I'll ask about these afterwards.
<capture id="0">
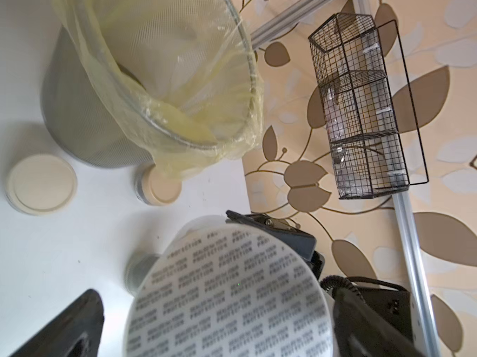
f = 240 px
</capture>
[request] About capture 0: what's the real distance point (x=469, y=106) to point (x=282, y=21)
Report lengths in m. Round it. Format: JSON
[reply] {"result_m": 0.49}
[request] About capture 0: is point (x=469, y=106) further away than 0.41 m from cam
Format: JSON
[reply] {"result": true}
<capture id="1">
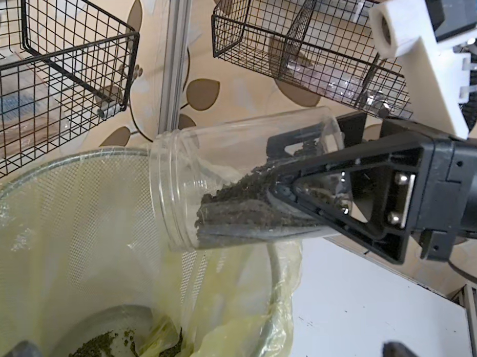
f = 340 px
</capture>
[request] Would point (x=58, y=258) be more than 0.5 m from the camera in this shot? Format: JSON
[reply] {"result": false}
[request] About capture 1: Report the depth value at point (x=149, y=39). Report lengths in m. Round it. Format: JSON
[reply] {"result_m": 0.65}
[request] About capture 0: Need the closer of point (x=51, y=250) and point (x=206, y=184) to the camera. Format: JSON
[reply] {"result": "point (x=51, y=250)"}
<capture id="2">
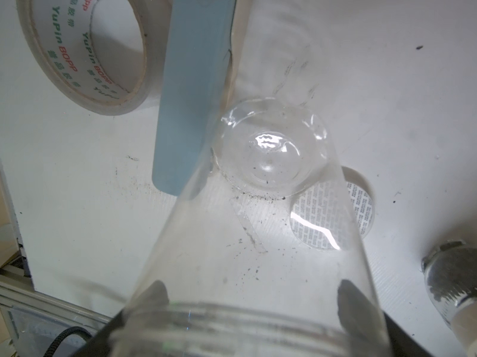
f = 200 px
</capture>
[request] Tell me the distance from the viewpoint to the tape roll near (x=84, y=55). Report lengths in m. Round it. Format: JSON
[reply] {"result_m": 0.18}
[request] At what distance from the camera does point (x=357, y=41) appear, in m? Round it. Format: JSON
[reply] {"result_m": 0.15}
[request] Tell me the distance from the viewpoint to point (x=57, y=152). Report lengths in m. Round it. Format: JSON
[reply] {"result_m": 0.24}
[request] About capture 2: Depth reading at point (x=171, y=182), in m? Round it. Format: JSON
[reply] {"result_m": 0.16}
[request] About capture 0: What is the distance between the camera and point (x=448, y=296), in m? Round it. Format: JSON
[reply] {"result_m": 0.57}
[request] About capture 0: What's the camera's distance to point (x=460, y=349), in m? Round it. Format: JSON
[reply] {"result_m": 0.56}
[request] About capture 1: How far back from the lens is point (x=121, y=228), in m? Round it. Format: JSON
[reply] {"result_m": 0.42}
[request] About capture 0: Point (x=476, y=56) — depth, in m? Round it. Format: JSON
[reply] {"result_m": 0.50}
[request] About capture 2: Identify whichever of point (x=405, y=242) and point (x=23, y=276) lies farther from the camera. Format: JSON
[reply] {"result": "point (x=23, y=276)"}
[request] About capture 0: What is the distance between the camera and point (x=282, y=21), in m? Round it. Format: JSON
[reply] {"result_m": 0.70}
